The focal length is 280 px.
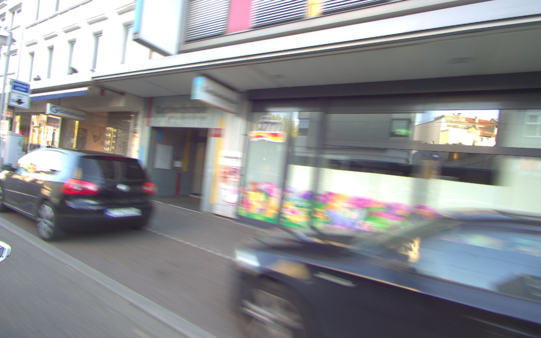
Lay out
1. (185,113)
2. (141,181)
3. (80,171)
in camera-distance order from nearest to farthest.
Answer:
(80,171), (141,181), (185,113)

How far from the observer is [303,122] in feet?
24.0

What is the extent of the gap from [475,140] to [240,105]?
21.4 ft

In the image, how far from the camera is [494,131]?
634cm

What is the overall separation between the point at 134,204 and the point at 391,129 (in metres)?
6.50

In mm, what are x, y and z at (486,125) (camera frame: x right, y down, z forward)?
(4597, -1044, 5945)

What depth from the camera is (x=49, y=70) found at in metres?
14.9

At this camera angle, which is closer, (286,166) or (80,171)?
(80,171)

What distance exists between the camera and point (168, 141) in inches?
406

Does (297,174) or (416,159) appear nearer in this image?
(297,174)

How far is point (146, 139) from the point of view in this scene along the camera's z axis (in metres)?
9.68

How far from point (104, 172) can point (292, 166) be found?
412 centimetres

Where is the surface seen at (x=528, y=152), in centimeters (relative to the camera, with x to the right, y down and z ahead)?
(417, -38, 452)

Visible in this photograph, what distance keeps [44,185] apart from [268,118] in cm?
470

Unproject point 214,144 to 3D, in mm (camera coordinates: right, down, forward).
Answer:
(-1653, -902, 8033)

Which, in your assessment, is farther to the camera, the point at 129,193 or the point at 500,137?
the point at 500,137

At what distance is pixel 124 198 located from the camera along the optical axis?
4790mm

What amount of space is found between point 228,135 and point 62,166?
13.4ft

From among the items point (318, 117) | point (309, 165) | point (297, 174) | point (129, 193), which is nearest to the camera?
point (129, 193)

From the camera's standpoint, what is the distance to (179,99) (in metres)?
8.93

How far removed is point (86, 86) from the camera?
29.6 feet

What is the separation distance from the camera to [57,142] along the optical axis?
13.4m

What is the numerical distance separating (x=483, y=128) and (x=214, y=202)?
6.85 metres
